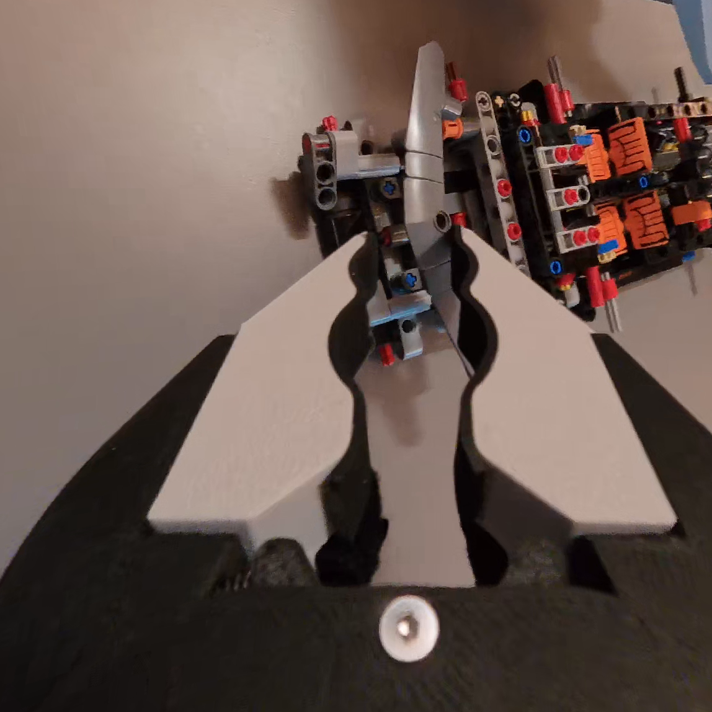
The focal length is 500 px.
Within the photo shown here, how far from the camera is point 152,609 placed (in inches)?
2.44

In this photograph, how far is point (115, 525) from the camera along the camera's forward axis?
0.070 meters

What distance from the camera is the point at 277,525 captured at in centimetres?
7.0

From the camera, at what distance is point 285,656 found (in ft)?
0.175

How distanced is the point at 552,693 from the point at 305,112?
168 mm

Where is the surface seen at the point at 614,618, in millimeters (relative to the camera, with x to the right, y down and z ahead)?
(27, 26, 52)

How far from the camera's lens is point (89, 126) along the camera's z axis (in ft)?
0.465

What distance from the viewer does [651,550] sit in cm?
6.0

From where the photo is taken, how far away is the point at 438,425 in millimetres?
195

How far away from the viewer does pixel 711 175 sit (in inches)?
8.27

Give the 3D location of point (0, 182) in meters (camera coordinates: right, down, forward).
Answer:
(-0.090, -0.046, 0.135)

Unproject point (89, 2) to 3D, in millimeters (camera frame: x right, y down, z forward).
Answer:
(-74, -101, 139)

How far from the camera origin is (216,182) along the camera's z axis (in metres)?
0.156

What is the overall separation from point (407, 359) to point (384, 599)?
0.442 ft
